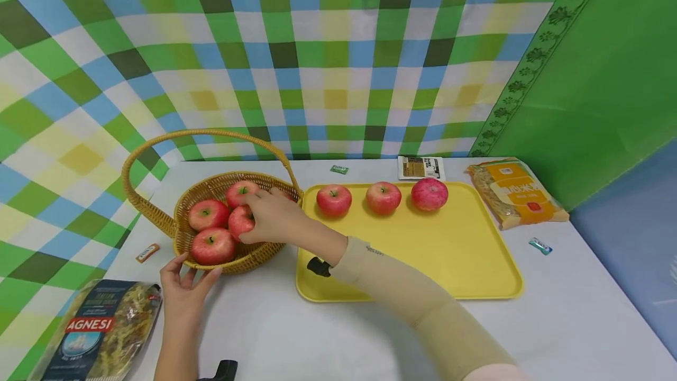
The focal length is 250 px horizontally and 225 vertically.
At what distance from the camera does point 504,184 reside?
0.600m

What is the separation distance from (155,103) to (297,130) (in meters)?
0.333

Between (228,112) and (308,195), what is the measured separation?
307mm

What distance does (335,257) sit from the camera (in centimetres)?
35.7

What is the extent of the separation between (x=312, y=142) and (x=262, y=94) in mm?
188

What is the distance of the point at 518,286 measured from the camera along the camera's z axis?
0.465 meters

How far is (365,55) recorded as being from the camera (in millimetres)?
495

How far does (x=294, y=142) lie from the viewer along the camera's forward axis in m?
0.699

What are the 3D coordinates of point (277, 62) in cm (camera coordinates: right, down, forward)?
(-11.9, -29.9, 51.7)

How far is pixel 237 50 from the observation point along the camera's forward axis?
0.502m

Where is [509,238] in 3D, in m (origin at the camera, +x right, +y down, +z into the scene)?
(0.384, 0.115, 0.543)

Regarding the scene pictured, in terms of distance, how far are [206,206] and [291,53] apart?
392 mm

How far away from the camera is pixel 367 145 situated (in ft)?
2.308

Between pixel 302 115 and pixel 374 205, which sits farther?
pixel 302 115

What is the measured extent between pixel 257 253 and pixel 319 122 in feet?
1.266

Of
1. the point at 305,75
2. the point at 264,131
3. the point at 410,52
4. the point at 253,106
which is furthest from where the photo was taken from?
the point at 264,131

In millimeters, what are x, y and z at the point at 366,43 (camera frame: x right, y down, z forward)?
(63, -315, 477)

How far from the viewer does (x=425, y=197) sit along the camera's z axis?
1.758 feet

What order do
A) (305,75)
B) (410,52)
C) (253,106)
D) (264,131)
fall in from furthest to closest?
(264,131), (253,106), (305,75), (410,52)

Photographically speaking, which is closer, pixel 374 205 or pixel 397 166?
pixel 374 205

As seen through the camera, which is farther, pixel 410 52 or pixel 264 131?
pixel 264 131

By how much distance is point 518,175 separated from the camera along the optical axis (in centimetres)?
60.9

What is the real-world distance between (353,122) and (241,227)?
0.399m
